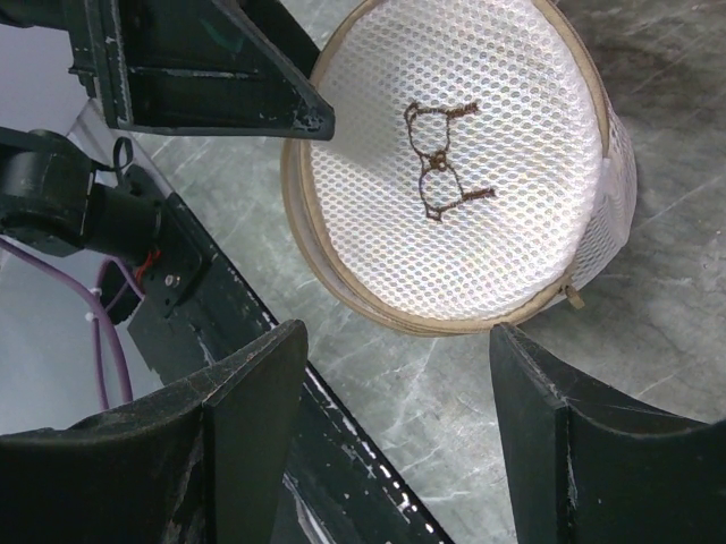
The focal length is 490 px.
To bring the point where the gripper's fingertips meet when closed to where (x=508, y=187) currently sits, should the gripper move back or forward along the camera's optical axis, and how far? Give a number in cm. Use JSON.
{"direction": "forward", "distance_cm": 5.4}

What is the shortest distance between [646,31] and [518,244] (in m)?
0.183

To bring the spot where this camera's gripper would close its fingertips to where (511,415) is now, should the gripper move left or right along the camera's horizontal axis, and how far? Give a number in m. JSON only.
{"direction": "right", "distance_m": 0.024}

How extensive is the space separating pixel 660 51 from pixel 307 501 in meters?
0.360

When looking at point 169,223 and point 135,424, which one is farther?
point 169,223

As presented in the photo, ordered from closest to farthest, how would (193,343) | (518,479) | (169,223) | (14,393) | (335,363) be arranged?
1. (518,479)
2. (335,363)
3. (193,343)
4. (169,223)
5. (14,393)

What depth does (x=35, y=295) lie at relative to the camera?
646 millimetres

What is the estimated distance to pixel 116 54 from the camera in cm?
18.6

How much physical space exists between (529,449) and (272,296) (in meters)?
0.329

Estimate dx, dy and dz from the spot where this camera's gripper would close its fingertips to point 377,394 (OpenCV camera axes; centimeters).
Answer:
(-0.1, 6.4, 17.9)

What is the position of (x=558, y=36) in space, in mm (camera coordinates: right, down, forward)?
(74, -89, 177)

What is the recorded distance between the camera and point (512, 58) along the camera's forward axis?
0.189 metres

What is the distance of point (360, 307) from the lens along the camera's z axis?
261 millimetres

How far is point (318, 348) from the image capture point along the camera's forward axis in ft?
1.205

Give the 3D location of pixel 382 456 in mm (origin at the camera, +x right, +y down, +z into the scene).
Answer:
(13, 118, 315)

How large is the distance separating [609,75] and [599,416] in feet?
0.922

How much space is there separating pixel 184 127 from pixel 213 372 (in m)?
0.136

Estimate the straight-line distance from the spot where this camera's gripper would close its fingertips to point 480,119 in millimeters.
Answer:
106

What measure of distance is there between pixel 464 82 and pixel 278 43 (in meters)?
0.108

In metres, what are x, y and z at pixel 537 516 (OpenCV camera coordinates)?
(0.033, 0.046, 0.089)

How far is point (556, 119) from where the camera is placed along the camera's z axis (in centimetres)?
18.4

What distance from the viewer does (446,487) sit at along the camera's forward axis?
28.5 centimetres

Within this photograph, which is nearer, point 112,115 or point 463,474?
point 112,115

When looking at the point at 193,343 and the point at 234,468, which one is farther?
the point at 193,343

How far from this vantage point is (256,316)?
0.411 m

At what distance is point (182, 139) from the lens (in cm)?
54.8

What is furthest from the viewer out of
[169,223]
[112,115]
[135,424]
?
[169,223]
